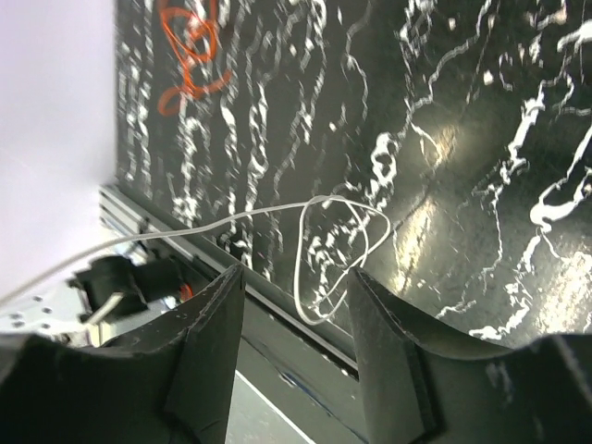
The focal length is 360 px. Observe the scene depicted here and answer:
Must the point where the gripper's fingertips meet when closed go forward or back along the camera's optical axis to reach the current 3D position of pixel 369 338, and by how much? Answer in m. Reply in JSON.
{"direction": "back", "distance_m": 0.046}

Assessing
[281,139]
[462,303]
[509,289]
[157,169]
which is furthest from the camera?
[157,169]

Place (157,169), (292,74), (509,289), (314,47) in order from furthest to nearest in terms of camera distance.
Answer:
(157,169)
(292,74)
(314,47)
(509,289)

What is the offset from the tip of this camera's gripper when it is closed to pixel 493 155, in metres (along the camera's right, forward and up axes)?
(0.140, 0.107, 0.069)

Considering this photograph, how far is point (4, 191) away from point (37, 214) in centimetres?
6.8

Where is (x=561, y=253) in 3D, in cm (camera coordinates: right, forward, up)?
(17.4, 23.9, -1.9)

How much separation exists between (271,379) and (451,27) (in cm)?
42.5

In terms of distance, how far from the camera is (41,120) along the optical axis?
0.622 meters

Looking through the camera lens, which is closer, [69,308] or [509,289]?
[509,289]

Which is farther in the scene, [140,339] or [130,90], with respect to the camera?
[130,90]

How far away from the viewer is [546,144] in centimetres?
23.4

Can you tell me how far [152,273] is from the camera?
1.731 ft

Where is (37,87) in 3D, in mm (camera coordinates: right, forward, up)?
(-439, 600, 232)

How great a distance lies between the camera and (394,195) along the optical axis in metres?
0.312

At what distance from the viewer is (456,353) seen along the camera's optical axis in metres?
0.060

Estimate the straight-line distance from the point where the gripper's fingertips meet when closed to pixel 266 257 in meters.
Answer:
0.291

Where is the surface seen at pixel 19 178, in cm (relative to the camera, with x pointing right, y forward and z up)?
(-49.6, 63.5, 8.3)

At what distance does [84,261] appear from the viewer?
30.78 inches

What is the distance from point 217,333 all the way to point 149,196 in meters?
0.568

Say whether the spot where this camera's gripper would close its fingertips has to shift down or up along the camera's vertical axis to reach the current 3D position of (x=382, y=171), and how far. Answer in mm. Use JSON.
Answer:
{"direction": "up", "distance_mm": 67}

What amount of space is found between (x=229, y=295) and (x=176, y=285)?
47.1 cm

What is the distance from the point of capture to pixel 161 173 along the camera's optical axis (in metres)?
0.571

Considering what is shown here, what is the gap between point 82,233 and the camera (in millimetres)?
755

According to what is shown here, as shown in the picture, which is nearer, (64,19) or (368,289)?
(368,289)

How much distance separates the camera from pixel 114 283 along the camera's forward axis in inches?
18.47

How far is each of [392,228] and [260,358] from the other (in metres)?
0.266

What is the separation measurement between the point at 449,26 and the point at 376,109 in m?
0.080
